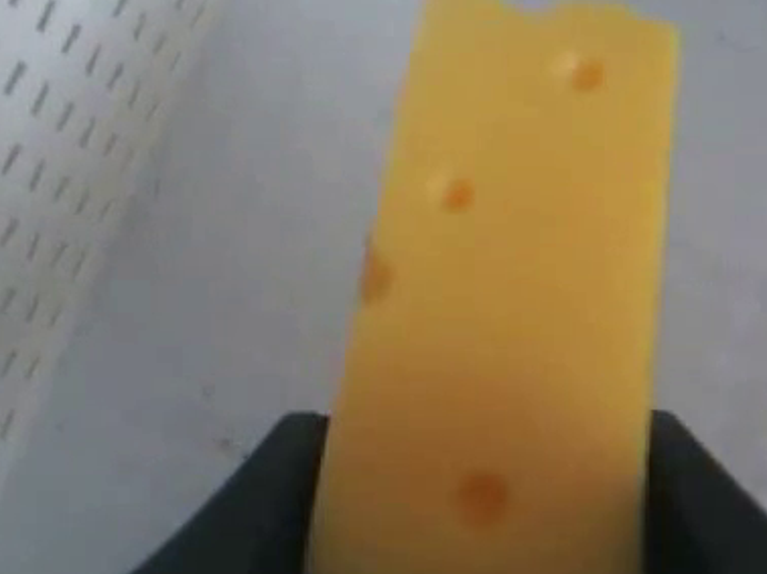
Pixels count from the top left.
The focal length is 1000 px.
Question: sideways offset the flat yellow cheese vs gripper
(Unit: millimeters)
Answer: Right: 3mm

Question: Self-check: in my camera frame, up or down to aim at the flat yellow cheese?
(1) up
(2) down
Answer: (1)

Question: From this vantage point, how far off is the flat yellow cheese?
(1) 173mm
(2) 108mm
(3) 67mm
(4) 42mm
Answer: (2)

